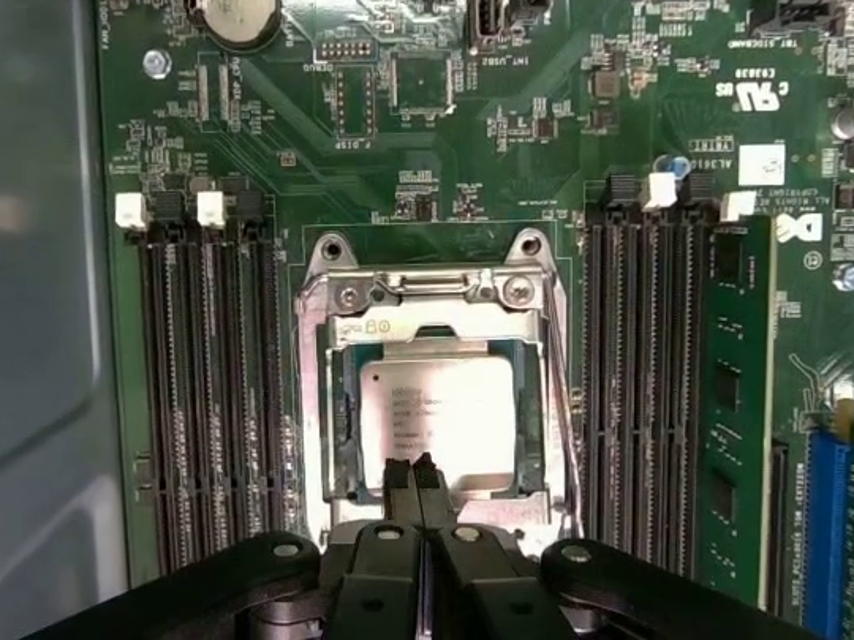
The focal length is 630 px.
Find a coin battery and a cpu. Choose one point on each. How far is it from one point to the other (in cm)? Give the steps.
Coin battery: pixel (242, 7), depth ≈ 16.6 cm
Cpu: pixel (440, 408), depth ≈ 17.3 cm
Offset in the image plane ≈ 12.0 cm
Depth offset = 17.3 − 16.6 = 0.7 cm
Distance = √(offset in the image plane² + depth offset²) = √(12.0² + 0.7²) = 12.0 cm
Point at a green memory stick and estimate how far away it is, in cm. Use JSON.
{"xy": [729, 405], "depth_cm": 16.4}
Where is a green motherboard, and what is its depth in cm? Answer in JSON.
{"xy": [508, 89], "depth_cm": 17.5}
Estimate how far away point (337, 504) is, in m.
0.177
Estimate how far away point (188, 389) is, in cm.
17.8
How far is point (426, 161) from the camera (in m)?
0.176
